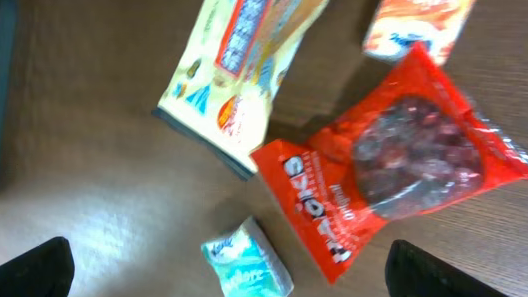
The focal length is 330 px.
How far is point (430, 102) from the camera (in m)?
0.214
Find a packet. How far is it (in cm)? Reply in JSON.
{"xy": [412, 153], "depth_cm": 21.9}
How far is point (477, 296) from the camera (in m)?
0.062
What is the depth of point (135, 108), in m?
0.374
